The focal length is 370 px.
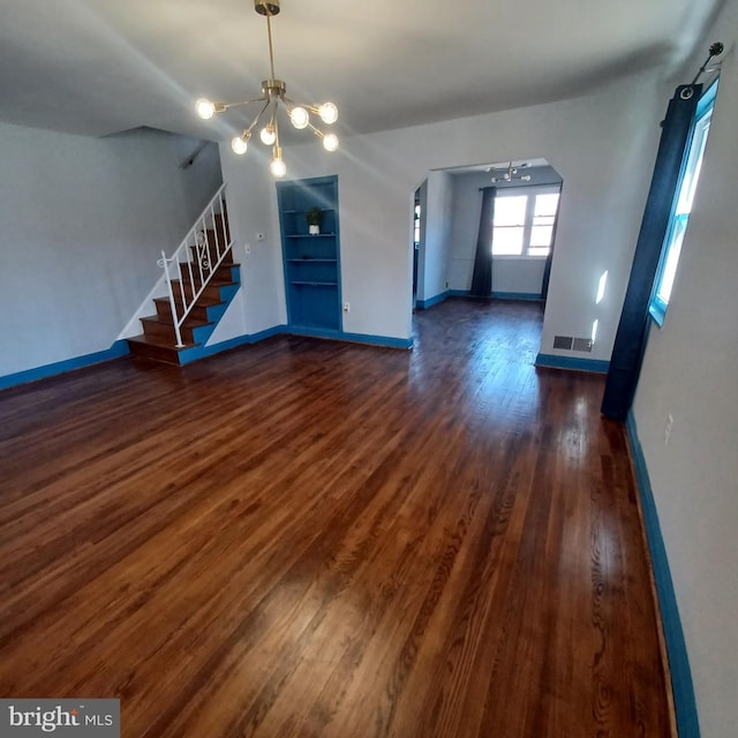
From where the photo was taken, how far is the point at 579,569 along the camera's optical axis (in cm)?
165

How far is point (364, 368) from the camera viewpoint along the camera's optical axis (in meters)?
4.28

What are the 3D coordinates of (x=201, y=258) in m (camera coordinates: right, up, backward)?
(-2.22, 1.46, -4.88)

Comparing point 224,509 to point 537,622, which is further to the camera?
point 224,509

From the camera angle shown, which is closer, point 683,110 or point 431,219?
point 683,110

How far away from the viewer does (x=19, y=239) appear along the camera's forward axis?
3.79 m

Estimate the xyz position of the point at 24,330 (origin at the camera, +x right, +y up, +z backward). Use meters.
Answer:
(-3.66, 0.41, -3.92)

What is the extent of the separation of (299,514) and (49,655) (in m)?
1.06

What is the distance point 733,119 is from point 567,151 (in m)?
2.03

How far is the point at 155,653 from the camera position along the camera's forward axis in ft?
4.37

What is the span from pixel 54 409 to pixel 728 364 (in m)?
4.59

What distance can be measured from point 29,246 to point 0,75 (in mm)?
1717

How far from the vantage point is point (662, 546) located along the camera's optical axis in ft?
5.37

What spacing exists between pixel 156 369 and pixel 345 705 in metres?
4.11

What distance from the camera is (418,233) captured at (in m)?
7.02

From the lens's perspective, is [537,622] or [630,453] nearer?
[537,622]

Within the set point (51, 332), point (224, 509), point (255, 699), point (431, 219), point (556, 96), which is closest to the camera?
point (255, 699)

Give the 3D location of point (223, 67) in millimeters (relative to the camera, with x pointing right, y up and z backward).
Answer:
(-1050, 2171, -2654)

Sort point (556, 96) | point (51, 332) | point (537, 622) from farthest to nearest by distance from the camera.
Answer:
point (51, 332)
point (556, 96)
point (537, 622)

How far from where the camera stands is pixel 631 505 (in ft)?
6.74

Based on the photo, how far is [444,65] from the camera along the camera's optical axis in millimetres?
2666

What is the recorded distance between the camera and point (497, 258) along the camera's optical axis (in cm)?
824

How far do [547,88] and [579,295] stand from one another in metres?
1.89
